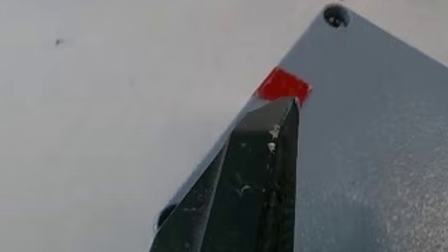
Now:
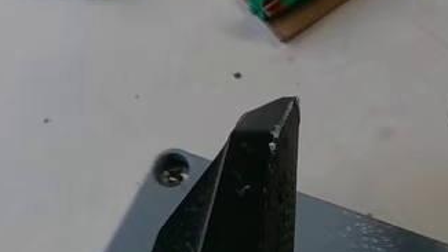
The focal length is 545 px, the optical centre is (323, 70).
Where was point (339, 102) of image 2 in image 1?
[422, 40]
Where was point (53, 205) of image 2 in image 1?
[182, 56]
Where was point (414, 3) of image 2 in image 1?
out of view
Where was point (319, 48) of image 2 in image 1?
out of view
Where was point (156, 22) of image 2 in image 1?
out of view
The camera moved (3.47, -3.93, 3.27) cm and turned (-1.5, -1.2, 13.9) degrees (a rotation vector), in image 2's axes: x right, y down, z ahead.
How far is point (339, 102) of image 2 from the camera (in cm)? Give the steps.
Match in image 1: (422, 40)
Lens distortion: small
With the camera's turn undone = (422, 40) rotated by (1.5, 1.2, -13.9) degrees = (422, 1)
Shift in y = 1 − 102 = -101 px
Pixels from centre = 1 − 70 = -69 px
Depth = (focal length × move down − pixels from centre × move ahead) ÷ shift = (545 × (-3.93) − (-69) × 3.27) ÷ (-101) = (-2141.85 − (-225.63)) ÷ (-101) = -1916.22 ÷ (-101) = 19.0 cm
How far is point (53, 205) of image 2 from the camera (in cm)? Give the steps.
Match in image 1: (182, 56)
Lens distortion: small
With the camera's turn undone = (182, 56) rotated by (1.5, 1.2, -13.9) degrees = (193, 75)
Shift in x = 193 − 53 = 140 px
Pixels from centre = 193 − 323 = -130 px
Depth = (focal length × move right − pixels from centre × move ahead) ÷ shift = (545 × 3.47 − (-130) × 3.27) ÷ 140 = (1891.15 − (-425.1)) ÷ 140 = 2316.25 ÷ 140 = 16.5 cm
